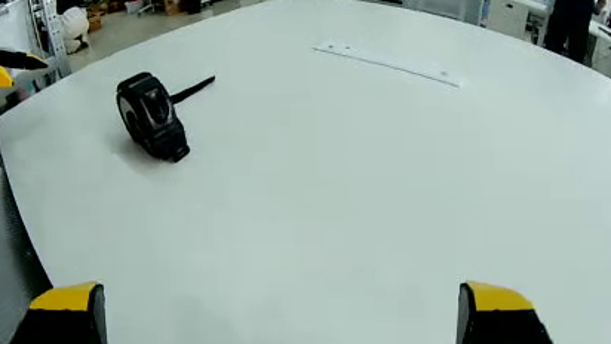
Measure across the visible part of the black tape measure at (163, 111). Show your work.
Actual size ≈ 7.6 cm
Edges: (160, 157), (165, 87)
Size in pixels = √((165 − 160)² + (157 − 87)²) = 70 px
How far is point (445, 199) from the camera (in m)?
0.27
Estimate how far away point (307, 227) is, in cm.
25.6
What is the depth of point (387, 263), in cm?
22.2
